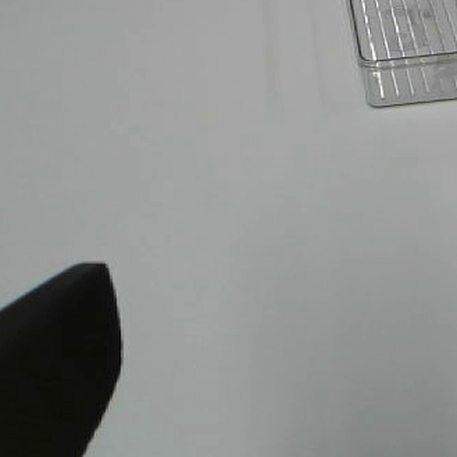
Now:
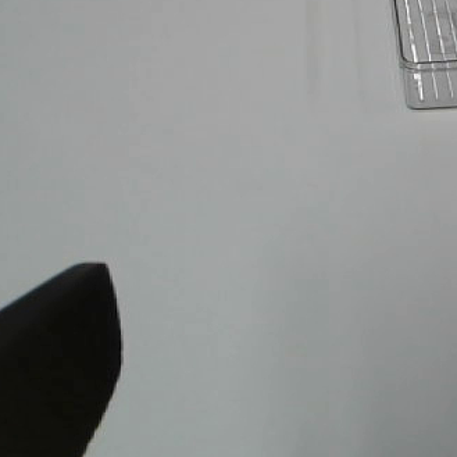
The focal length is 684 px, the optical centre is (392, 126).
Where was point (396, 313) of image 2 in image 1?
[367, 311]
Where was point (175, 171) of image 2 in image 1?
[135, 183]
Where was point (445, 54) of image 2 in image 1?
[403, 51]
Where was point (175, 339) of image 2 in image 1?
[143, 353]
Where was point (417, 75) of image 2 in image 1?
[376, 73]
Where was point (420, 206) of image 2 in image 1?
[386, 203]
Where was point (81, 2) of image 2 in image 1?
[28, 15]
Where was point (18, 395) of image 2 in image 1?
on the gripper
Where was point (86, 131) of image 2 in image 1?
[40, 147]
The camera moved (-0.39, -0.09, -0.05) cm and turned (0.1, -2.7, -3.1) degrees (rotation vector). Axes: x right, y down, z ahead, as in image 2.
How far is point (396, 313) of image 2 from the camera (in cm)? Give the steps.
In image 1: (367, 311)
Lens distortion: small
Without the rotation = (367, 311) rotated by (-0.1, 2.7, 3.1) degrees = (389, 311)
Disparity in x = 389 − 396 = -7 px, too small to triangulate
Depth ≈ 38.0 cm
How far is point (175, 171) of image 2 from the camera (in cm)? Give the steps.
In image 1: (135, 183)
Lens distortion: small
Without the rotation = (135, 183) rotated by (-0.1, 2.7, 3.1) degrees = (168, 170)
Disparity in x = 168 − 175 = -7 px, too small to triangulate
Depth ≈ 44.3 cm
